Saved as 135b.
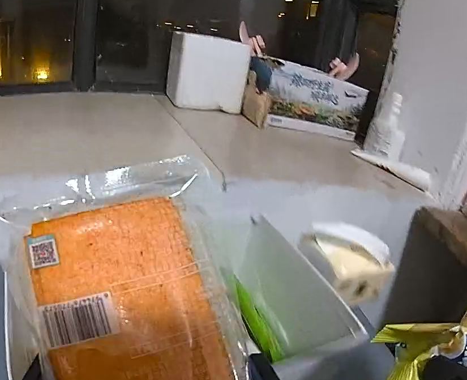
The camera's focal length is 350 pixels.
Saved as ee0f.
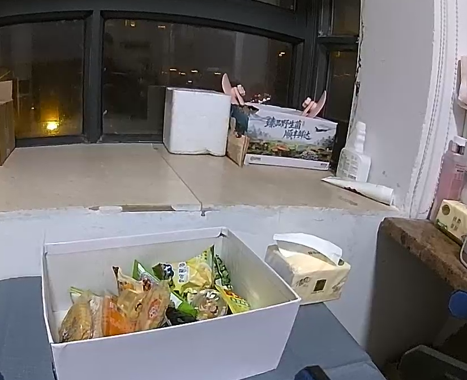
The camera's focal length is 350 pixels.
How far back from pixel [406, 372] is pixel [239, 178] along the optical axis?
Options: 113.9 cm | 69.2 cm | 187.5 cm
69.2 cm
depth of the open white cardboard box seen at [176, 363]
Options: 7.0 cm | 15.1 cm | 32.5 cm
32.5 cm
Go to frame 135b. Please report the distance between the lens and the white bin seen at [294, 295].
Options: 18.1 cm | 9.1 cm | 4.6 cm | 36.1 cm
36.1 cm
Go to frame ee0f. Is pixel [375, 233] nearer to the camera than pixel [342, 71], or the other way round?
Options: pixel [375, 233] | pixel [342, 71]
pixel [375, 233]
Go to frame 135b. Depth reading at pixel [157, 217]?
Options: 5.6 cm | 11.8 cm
11.8 cm
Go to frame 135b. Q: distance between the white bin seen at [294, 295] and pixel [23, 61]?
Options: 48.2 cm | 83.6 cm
83.6 cm
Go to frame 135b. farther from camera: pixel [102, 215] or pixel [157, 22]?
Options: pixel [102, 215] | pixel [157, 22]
pixel [157, 22]
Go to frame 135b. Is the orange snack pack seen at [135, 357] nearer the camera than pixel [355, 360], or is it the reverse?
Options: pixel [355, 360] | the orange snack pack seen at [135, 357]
the orange snack pack seen at [135, 357]
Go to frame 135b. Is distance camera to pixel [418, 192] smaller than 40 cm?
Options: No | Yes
No
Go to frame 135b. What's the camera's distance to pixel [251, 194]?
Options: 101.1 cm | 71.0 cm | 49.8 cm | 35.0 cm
49.8 cm
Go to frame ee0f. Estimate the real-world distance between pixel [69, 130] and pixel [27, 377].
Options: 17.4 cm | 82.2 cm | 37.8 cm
82.2 cm
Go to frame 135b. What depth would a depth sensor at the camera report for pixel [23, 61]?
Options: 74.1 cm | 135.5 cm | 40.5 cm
74.1 cm
